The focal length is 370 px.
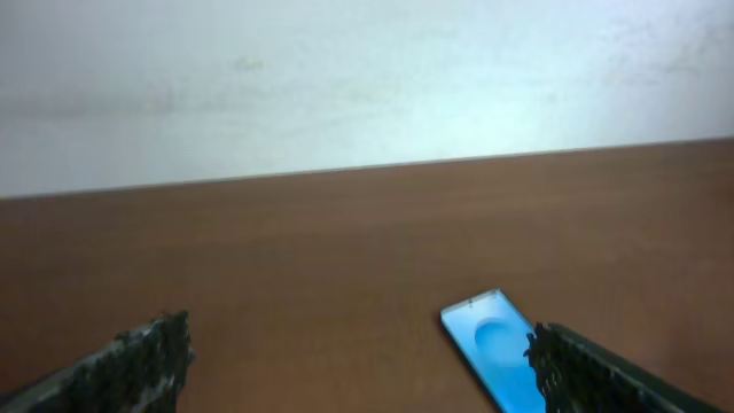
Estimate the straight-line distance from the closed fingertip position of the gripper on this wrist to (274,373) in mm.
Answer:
272

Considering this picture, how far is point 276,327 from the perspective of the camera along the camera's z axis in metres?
0.366

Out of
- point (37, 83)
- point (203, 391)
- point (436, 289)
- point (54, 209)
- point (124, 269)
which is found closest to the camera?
point (203, 391)

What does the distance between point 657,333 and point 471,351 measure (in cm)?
18.4

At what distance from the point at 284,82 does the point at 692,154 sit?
0.671m

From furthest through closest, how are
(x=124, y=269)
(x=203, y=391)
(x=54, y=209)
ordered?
(x=54, y=209)
(x=124, y=269)
(x=203, y=391)

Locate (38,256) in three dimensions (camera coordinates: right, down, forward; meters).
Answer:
(-0.405, 0.060, 0.453)

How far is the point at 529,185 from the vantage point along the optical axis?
55.2 cm

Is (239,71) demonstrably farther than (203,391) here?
Yes

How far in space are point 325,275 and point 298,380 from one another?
0.121 m

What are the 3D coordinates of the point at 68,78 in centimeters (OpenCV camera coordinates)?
(-38.3, -16.4, 47.0)

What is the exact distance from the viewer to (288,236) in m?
0.472

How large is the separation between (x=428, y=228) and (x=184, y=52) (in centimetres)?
38.4

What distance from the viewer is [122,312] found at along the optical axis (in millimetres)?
385

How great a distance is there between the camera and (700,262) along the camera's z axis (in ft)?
1.391

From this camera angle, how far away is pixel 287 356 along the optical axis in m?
0.341

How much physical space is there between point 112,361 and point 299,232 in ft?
1.347

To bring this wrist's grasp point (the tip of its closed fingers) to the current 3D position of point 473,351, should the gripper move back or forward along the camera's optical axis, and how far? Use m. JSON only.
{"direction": "forward", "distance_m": 0.240}

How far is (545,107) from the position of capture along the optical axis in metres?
0.587

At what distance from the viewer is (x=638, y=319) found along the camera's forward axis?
0.364m

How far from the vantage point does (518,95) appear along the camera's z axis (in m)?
0.568

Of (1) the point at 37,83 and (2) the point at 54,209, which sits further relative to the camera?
(2) the point at 54,209

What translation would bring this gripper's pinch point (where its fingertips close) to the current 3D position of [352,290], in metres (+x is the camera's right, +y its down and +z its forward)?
(-0.016, 0.056, 0.306)

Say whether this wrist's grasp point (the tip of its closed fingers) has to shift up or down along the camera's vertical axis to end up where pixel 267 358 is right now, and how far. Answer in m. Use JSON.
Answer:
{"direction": "down", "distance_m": 0.105}

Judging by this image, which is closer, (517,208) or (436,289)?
(436,289)

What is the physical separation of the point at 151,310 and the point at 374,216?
0.913 ft

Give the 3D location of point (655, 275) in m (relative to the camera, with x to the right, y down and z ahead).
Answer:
(0.318, 0.076, 0.408)
